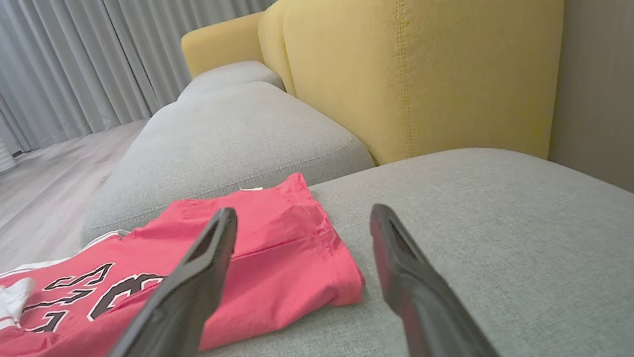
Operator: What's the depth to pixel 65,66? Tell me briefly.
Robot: The camera sees pixel 65,66 at a depth of 2998mm.
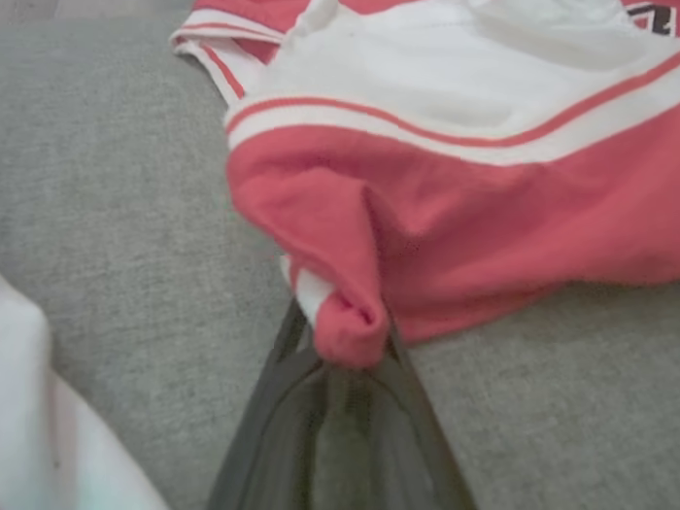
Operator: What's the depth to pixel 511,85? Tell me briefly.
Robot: The camera sees pixel 511,85 at a depth of 145mm.
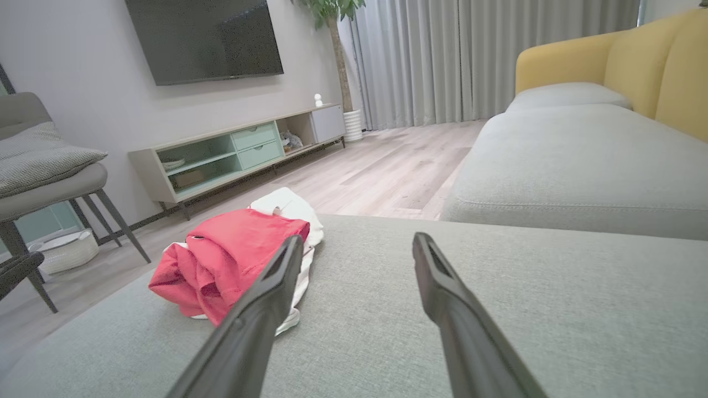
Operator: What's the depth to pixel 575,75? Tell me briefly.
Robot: The camera sees pixel 575,75 at a depth of 2005mm.
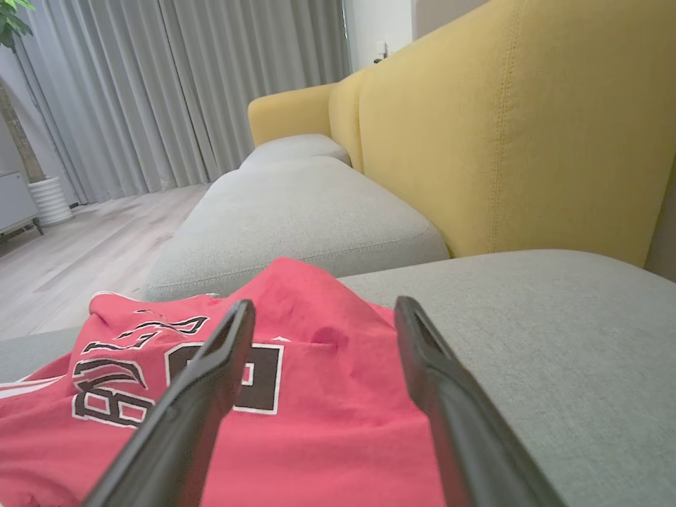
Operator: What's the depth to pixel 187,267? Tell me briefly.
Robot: The camera sees pixel 187,267 at a depth of 585mm.
